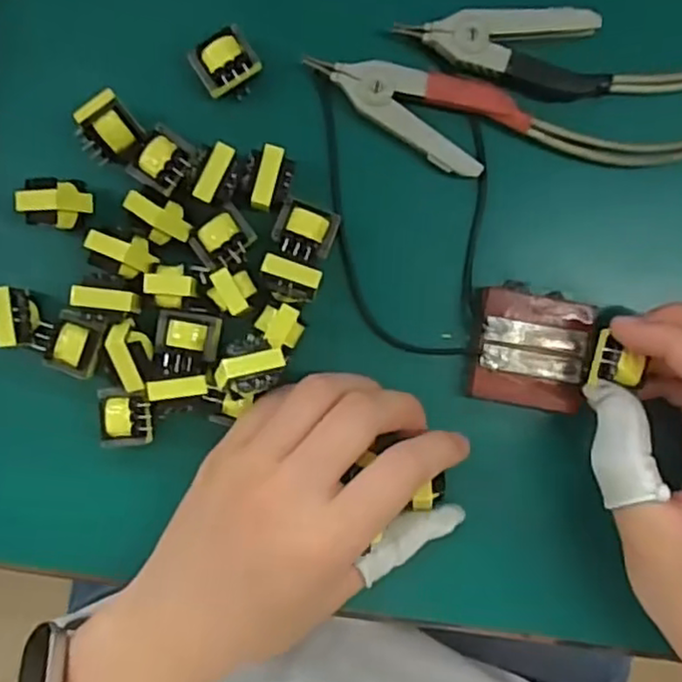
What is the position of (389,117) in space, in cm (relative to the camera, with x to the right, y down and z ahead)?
(2.1, -9.5, 29.1)

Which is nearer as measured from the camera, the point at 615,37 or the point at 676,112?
the point at 676,112

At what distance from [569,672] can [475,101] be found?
0.345 meters

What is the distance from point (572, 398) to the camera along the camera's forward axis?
0.294 meters

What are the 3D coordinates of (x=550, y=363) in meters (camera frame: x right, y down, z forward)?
(0.090, 0.010, 0.294)

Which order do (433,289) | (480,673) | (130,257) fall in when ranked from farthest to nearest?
(480,673), (433,289), (130,257)

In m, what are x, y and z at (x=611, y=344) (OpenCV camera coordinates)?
(0.109, 0.002, 0.275)

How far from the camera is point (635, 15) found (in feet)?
1.360

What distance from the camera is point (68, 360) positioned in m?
0.280

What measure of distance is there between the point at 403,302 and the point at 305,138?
8.4 centimetres

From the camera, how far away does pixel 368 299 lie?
0.305m

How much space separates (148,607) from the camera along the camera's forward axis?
0.892 feet

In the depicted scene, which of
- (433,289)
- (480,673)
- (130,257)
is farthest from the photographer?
(480,673)

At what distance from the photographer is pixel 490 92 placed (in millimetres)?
293

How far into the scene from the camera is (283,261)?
284 millimetres

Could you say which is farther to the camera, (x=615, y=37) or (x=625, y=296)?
(x=615, y=37)

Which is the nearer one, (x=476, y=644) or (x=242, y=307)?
(x=242, y=307)

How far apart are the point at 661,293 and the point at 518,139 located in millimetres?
94

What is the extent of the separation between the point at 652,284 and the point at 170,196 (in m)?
0.216

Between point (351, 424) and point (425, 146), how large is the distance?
0.408ft

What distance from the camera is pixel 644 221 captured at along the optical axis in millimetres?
308

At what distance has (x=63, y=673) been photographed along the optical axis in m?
0.272

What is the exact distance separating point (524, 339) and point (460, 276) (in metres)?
0.040
